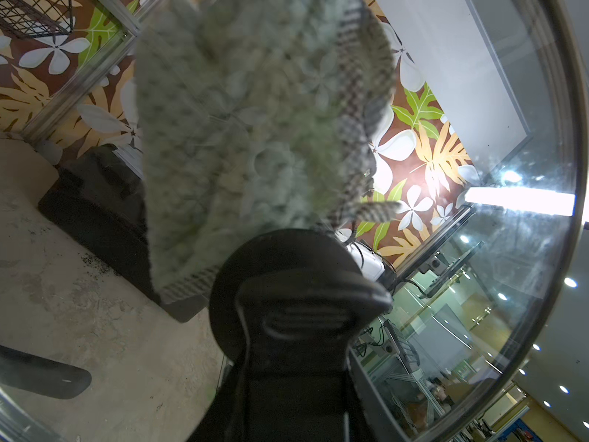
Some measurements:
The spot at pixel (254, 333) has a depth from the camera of 7.5 cm.
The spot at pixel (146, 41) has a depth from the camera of 9.4 cm.
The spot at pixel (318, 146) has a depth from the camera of 8.8 cm.
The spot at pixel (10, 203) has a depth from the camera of 48.2 cm.
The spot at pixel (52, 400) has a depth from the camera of 34.0 cm.
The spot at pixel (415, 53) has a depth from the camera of 73.9 cm.
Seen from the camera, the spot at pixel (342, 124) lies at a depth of 8.7 cm.
